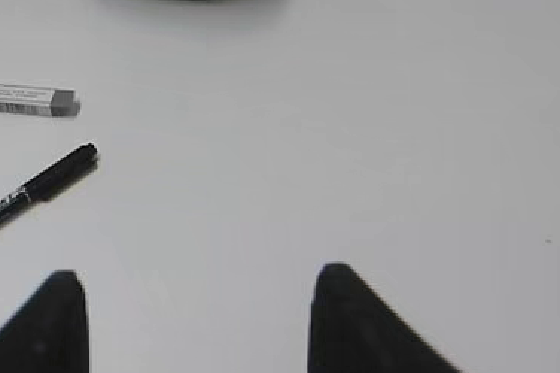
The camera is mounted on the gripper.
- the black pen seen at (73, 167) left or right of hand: Left.
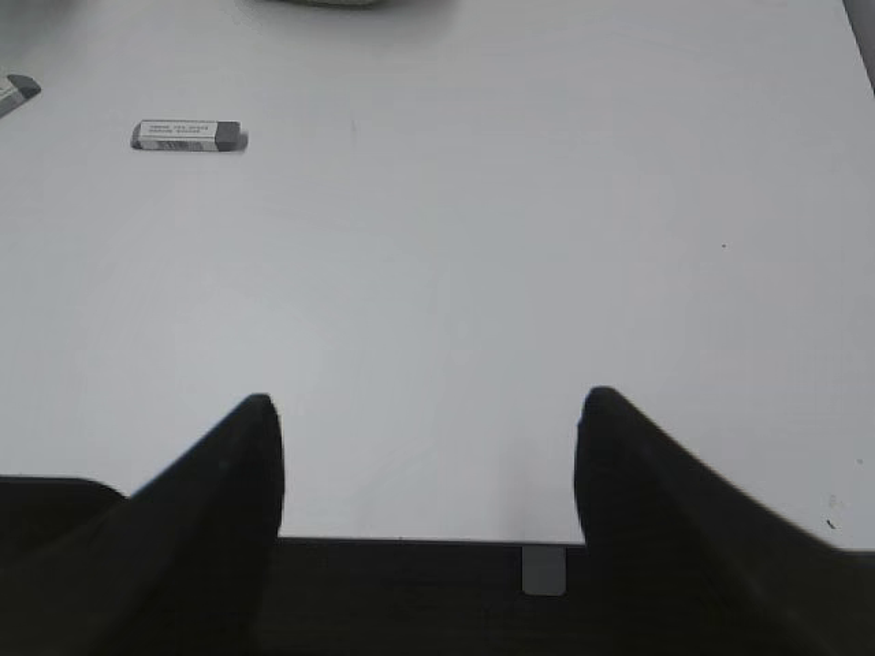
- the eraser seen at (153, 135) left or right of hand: Left.
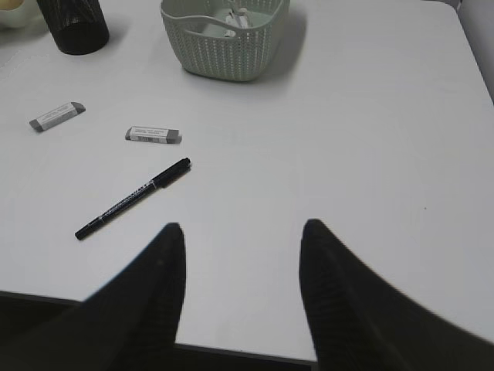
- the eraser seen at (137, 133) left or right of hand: Left.
